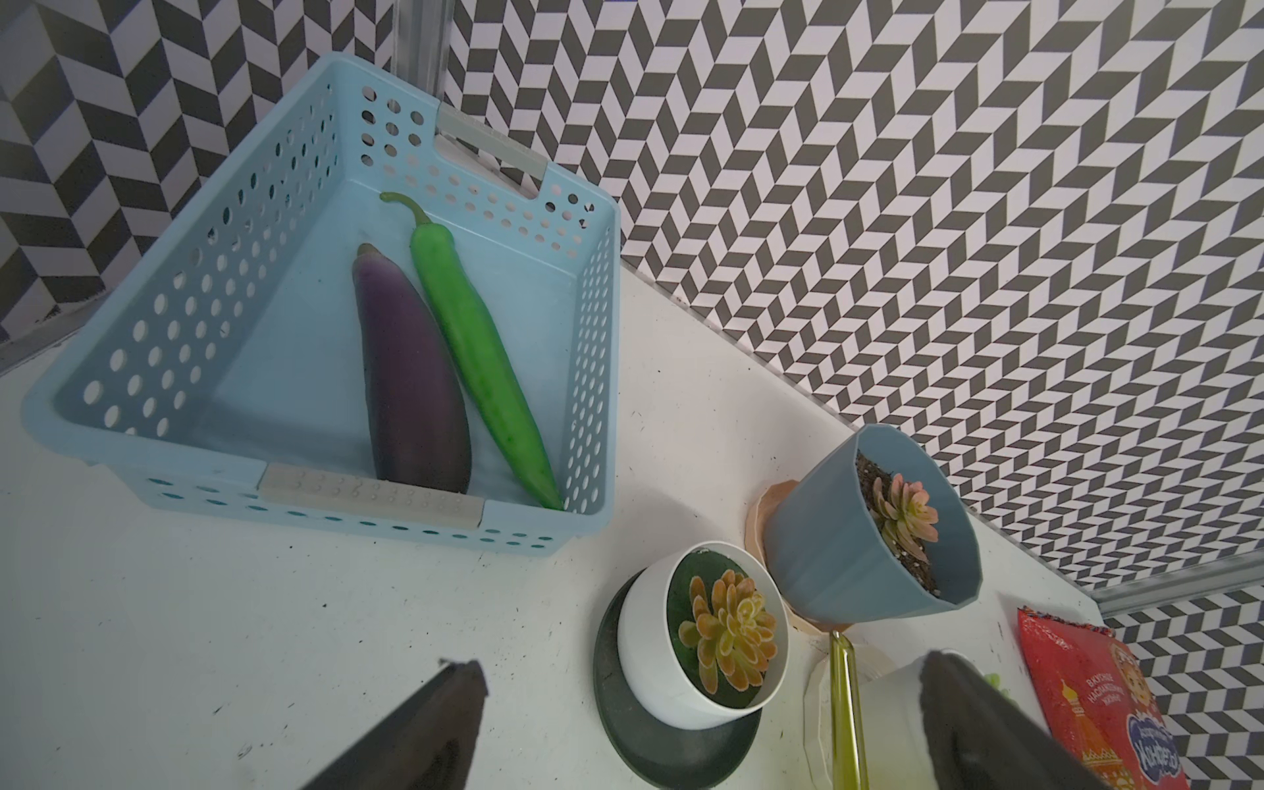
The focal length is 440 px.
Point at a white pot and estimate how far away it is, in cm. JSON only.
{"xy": [664, 692], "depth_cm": 25.1}
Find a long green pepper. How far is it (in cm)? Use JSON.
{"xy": [467, 324], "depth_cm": 33.1}
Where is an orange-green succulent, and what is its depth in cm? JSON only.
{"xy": [731, 629], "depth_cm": 26.6}
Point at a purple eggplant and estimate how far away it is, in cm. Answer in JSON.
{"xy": [419, 429], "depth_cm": 26.8}
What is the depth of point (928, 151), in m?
0.394
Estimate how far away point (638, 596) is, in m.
0.282
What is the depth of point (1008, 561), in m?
0.663
